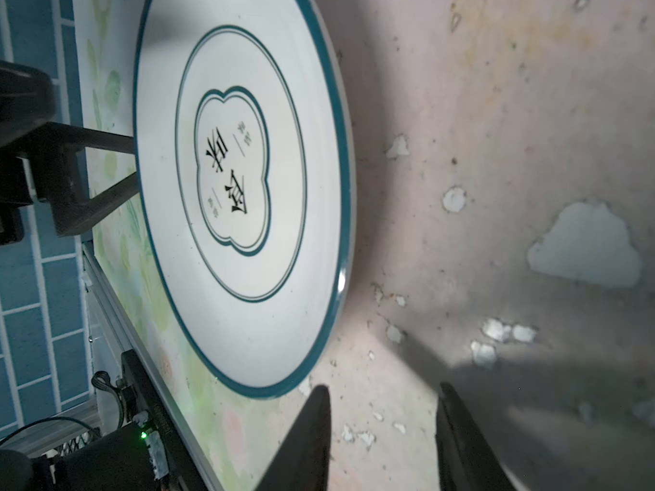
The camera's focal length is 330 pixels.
Query: Seen from my wrist camera, is the round white teal-lettered plate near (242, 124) above or below my line, and how far, in inches? Number only. Use signs: + is up.
Result: +2.2
Query: what's the forward distance to the round white teal-lettered plate from the fingertips along the tool axis
Measure in inches. Number only.
Result: 3.0
Query: Figure out whether the round white teal-lettered plate lies left or right of the hand.
Result: left
